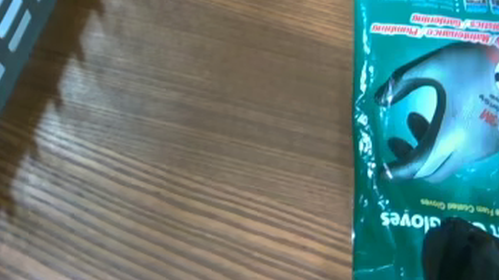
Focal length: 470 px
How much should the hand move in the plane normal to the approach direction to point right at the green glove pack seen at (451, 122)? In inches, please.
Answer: Right: 6.1 in, down: 3.4 in.
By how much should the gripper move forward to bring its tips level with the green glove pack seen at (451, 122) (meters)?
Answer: 0.188 m.
